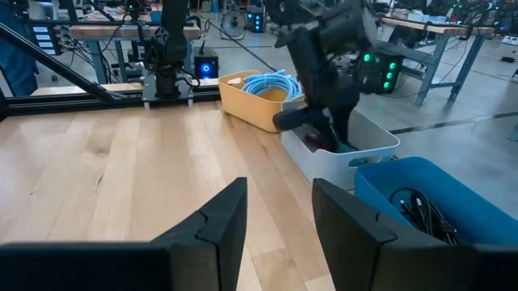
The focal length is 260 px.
What's the left-right separation from the fingertips to the white bin near <322, 164>? Give it in m. A rough figure will do. 0.08 m right
What's the left-right separation from the fingertips to the blue bin near <484, 225>? Give it in m. A rough figure will do. 0.27 m right
Looking at this wrist-camera photo, should the end effector go up or down to be pointed right at the blue bin near <484, 225>? down
What's the remaining forward stroke to the white bin near <322, 164>? Give it in m. A rough figure will do. 0.25 m
How far in the gripper's pointing direction does the blue bin near <484, 225> lie beyond the fingertips? Give it in m. A rough figure will do. 0.17 m
